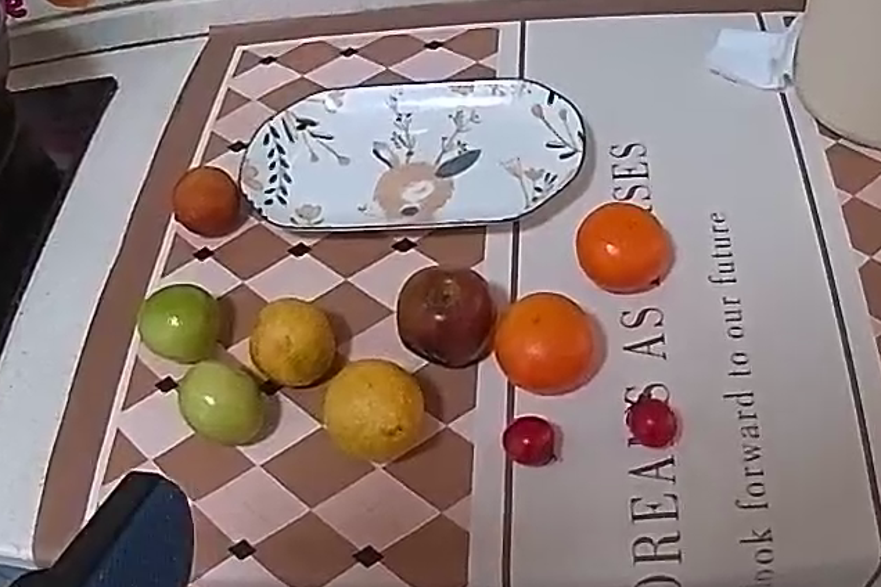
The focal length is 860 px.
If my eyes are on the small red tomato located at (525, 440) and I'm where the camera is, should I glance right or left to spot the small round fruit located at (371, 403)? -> left
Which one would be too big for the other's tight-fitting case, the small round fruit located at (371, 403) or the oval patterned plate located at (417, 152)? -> the oval patterned plate
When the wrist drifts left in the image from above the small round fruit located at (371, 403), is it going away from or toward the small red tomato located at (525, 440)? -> away from
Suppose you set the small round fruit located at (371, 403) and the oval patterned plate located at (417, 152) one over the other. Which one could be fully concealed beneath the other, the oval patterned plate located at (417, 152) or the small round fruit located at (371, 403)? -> the small round fruit
